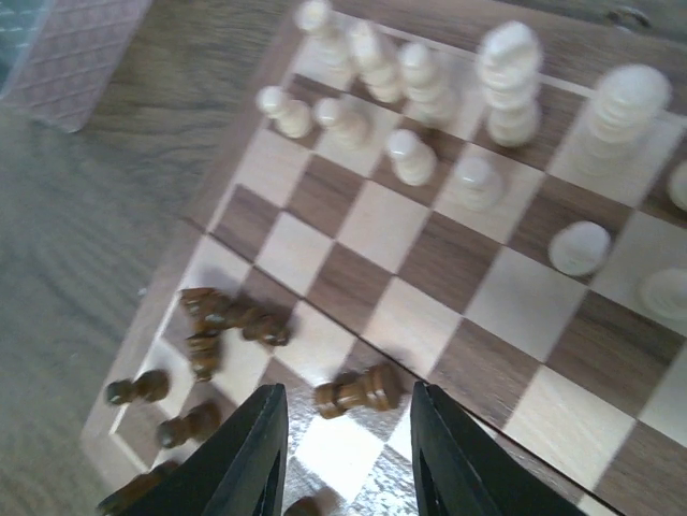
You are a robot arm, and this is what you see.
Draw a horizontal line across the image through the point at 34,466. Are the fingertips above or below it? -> Above
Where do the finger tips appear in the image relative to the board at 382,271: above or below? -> Below
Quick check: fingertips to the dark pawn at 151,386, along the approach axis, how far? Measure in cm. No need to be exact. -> About 8 cm
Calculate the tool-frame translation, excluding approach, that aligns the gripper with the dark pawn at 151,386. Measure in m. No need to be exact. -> Left by 0.09 m / down by 0.07 m
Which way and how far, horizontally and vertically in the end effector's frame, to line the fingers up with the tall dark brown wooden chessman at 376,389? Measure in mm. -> Right by 10 mm / down by 34 mm
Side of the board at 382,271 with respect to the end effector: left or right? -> Right
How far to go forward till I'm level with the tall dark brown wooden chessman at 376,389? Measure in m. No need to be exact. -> About 0.04 m
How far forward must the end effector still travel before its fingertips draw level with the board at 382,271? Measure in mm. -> About 80 mm
